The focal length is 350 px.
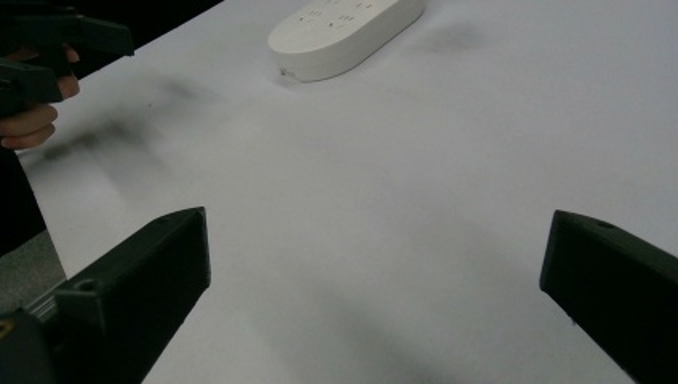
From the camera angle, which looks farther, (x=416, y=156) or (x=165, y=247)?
(x=416, y=156)

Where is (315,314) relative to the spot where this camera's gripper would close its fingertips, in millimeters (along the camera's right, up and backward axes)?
(-20, -55, -61)

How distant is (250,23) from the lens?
18.14 inches

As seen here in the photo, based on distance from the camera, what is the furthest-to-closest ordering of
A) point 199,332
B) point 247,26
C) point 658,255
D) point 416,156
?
point 247,26
point 416,156
point 199,332
point 658,255

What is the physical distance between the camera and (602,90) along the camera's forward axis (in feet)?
0.721

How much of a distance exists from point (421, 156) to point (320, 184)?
0.223 ft

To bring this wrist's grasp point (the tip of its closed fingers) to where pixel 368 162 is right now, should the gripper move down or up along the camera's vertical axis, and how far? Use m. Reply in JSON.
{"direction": "up", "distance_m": 0.026}

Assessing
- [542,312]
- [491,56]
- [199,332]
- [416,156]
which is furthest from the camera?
[491,56]

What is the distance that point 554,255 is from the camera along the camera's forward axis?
3.36 inches

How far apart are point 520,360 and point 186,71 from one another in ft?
1.404

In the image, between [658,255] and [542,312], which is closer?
[658,255]

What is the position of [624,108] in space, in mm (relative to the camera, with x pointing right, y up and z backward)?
(171, 50, -206)

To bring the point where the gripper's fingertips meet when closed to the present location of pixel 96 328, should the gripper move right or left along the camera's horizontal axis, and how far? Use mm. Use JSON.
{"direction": "left", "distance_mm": 49}

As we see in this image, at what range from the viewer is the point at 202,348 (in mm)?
177

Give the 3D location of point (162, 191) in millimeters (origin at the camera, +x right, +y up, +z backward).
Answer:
(-138, 0, -271)

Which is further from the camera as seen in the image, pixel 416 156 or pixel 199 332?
pixel 416 156

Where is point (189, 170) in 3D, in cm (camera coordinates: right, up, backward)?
(-12.0, 1.7, -28.0)

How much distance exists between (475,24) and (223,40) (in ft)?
1.002

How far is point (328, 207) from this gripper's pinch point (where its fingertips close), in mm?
106

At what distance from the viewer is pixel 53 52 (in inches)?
11.40

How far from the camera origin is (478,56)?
27.8 cm

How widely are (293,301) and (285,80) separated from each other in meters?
0.227

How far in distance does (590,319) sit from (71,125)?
49.0 centimetres

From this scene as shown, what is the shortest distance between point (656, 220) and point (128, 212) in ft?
1.067

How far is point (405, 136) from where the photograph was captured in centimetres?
24.0

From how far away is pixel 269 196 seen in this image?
237mm

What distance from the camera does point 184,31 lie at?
50.7cm
